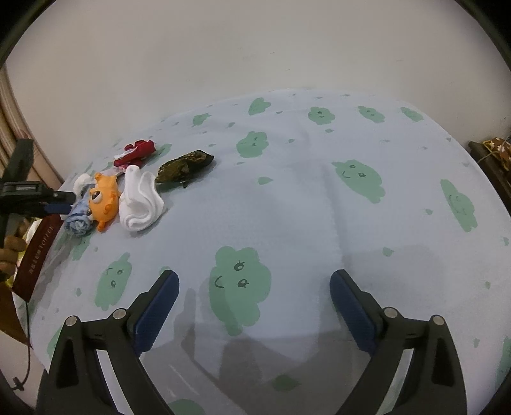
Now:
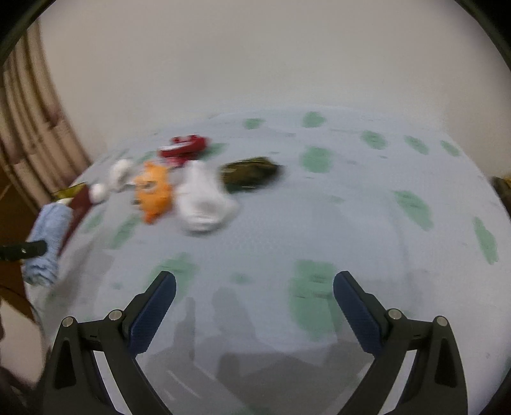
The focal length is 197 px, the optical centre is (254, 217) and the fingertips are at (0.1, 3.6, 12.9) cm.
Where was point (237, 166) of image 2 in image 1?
[168, 164]
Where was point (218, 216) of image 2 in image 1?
[150, 215]
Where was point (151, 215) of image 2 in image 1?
[102, 224]
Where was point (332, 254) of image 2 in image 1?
[257, 238]
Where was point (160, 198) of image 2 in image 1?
[106, 206]
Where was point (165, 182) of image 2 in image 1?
[112, 190]
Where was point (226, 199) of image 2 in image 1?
[155, 198]
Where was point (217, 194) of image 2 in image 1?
[149, 194]
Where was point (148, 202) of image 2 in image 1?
[97, 212]
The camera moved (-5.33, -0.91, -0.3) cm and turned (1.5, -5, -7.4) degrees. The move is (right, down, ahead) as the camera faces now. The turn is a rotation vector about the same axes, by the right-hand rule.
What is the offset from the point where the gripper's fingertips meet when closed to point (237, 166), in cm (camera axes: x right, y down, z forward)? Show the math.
Match in image 1: (168, 164)
Lens distortion: too large to triangulate
Depth ≈ 22.3 cm
Right of the camera = (x - centre x) * depth / focal length = (237 - 254) * 22.3 / 197 = -1.9 cm
Down from the camera = (y - centre y) * depth / focal length = (166 - 217) * 22.3 / 197 = -5.8 cm
Offset = (right, down, depth) - fingertips = (-1.9, -5.8, 22.3) - (0.1, 3.6, 12.9) = (-2.0, -9.4, 9.4) cm
If I closed now, would that point be between the fingertips? no
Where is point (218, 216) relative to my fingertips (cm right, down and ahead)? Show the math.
Match in image 1: (150, 215)
Lens distortion: too large to triangulate
Depth ≈ 19.3 cm
Right of the camera = (x - centre x) * depth / focal length = (218 - 254) * 19.3 / 197 = -3.5 cm
Down from the camera = (y - centre y) * depth / focal length = (216 - 217) * 19.3 / 197 = -0.1 cm
Offset = (right, down, depth) - fingertips = (-3.5, -0.1, 19.3) - (0.1, 3.6, 12.9) = (-3.6, -3.7, 6.4) cm
If I closed now, would that point be between the fingertips? no
